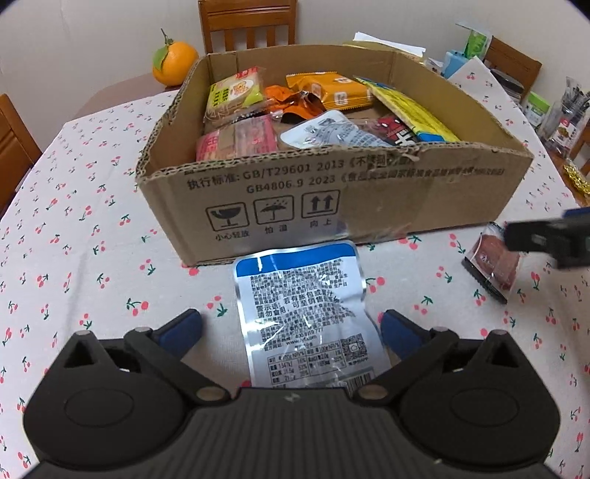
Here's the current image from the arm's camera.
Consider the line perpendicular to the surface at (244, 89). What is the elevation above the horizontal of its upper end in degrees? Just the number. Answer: 73
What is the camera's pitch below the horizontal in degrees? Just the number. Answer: 54
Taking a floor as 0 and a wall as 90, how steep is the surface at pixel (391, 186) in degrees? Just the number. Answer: 90
